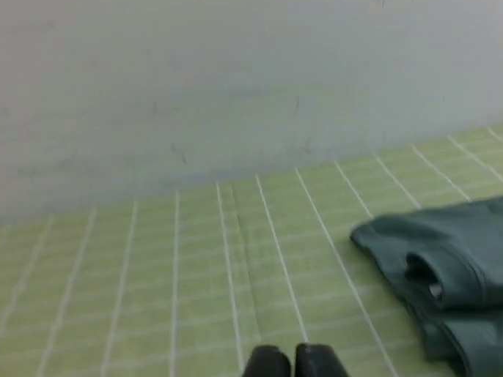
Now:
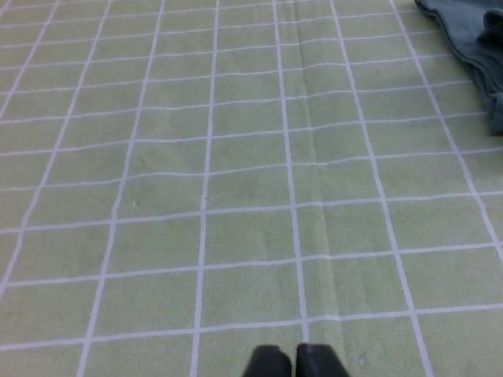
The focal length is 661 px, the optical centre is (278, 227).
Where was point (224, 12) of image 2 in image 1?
[182, 262]
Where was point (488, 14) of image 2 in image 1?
[409, 255]
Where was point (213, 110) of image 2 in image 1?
[174, 361]
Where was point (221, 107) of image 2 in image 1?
[181, 356]
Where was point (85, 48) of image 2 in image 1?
[54, 310]
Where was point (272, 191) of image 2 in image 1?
out of view
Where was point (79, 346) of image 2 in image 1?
out of view
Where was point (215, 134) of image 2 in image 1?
out of view
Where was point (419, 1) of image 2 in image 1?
[353, 237]
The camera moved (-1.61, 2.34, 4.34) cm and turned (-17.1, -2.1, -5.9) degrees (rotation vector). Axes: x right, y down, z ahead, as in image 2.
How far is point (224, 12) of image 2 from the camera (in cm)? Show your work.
Same point in image 1: (182, 262)
Lens distortion: small
Without the rotation = (182, 262) rotated by (17.1, 2.1, 5.9) degrees = (211, 53)
Parallax in y = 53 - 12 = 41 px
Pixels from centre = 53 - 227 = -174 px
Depth = (focal length * move down - pixels from centre * move ahead) / parallax = (661 * 2.34 - (-174) * 4.34) / 41 = (1546.74 - (-755.16)) / 41 = 2301.9 / 41 = 56.1 cm
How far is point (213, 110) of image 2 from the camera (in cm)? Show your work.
Same point in image 1: (174, 361)
Lens distortion: small
Without the rotation = (174, 361) rotated by (17.1, 2.1, 5.9) degrees = (197, 152)
Parallax in y = 152 - 110 = 42 px
Pixels from centre = 152 - 227 = -75 px
Depth = (focal length * move down - pixels from centre * move ahead) / parallax = (661 * 2.34 - (-75) * 4.34) / 42 = (1546.74 - (-325.5)) / 42 = 1872.24 / 42 = 44.6 cm
